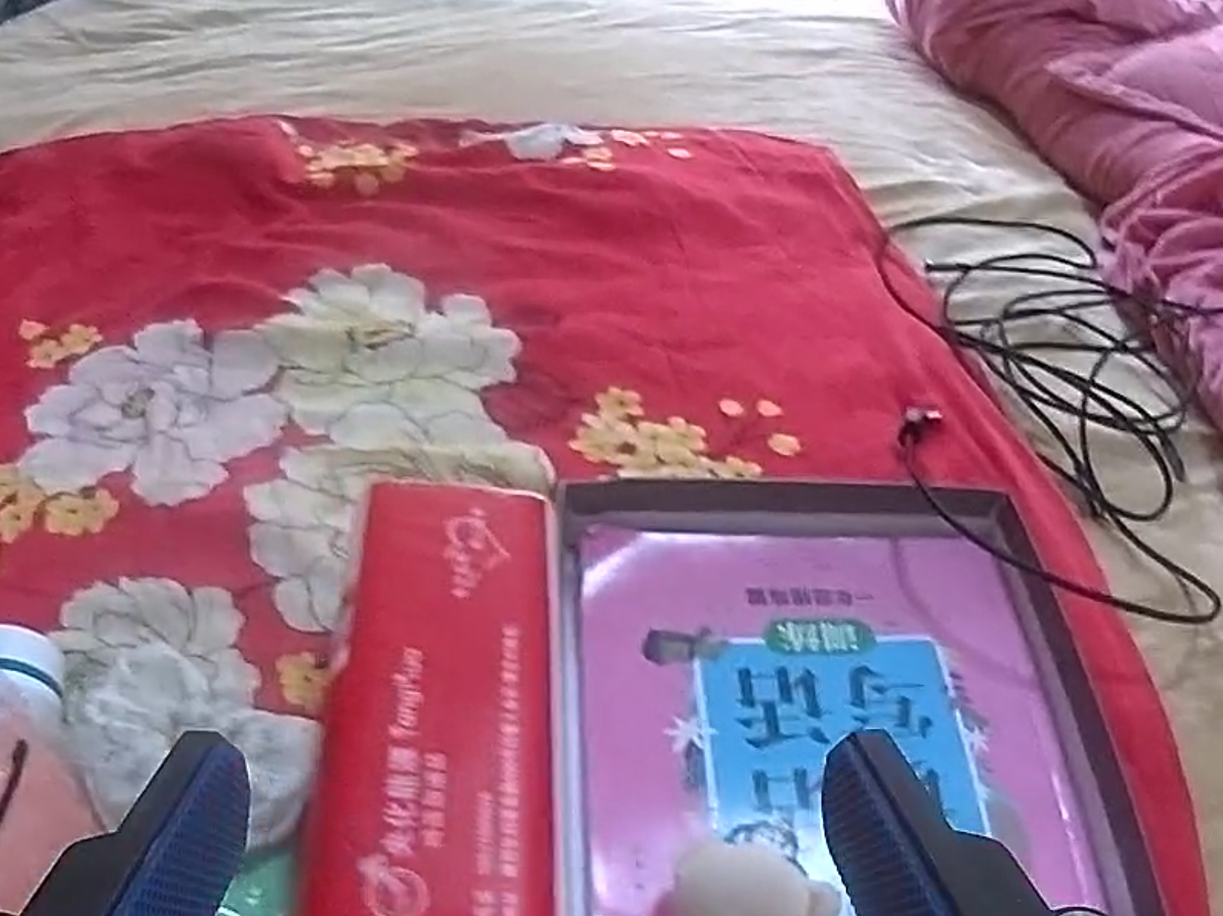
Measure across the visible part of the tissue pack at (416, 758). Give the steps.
Actual span ≈ 6.9 cm
Opposite edges: (321, 758), (550, 758)
Span in the image = 550 - 321 = 229 px
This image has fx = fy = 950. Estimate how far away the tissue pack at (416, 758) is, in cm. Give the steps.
Depth = focal length × actual span / span in the image = 950 × 6.9 / 229 = 28.6 cm
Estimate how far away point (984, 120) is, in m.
0.888
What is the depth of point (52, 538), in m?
0.423
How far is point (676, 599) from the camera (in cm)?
41.5
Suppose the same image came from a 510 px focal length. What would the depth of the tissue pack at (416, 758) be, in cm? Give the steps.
Depth = focal length × actual span / span in the image = 510 × 6.9 / 229 = 15.4 cm
